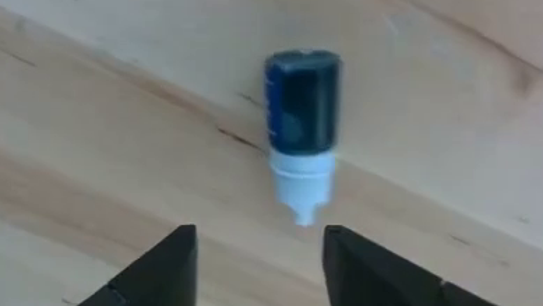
The blue-labelled food coloring bottle at (302, 126) — depth? [millimeters] No need to be exact. Leave out the unit.
=> 118
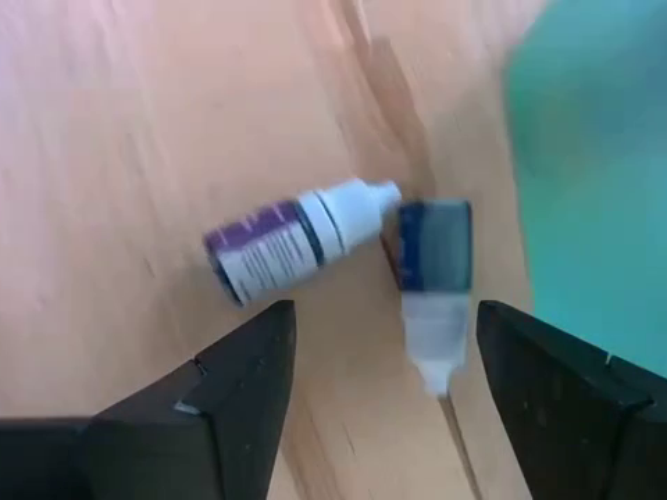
The food coloring bottles at (295, 239) — depth? [millimeters] No need to be exact. Leave out the unit.
=> 102
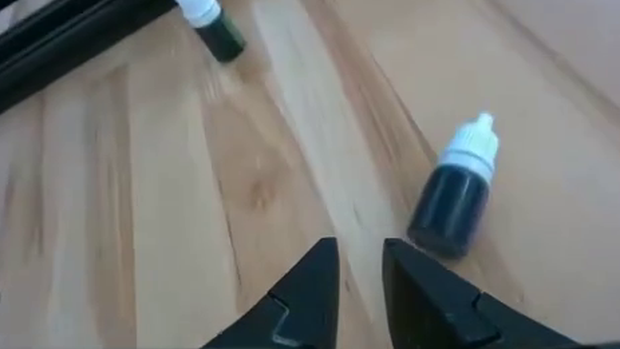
The white cap at (473, 146) — depth? [millimeters] No need to be exact. Leave out the unit.
=> 134
